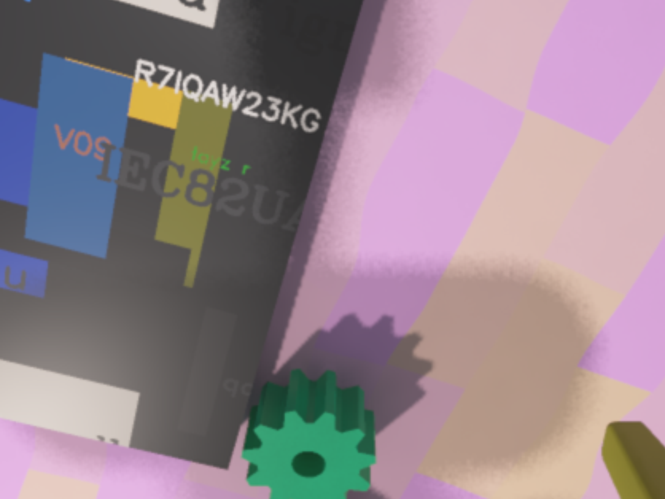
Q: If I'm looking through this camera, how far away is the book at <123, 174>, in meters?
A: Close to 0.158 m.
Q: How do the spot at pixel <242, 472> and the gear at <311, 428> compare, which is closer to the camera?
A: The gear at <311, 428>, it seems.
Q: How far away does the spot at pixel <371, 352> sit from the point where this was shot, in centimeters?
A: 19.1 cm from the camera.
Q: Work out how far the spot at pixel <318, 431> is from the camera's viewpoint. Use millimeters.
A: About 180 mm from the camera.
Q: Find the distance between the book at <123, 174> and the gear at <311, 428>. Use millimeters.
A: Close to 79 mm.
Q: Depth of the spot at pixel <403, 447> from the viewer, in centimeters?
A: Maybe 20.5 cm.
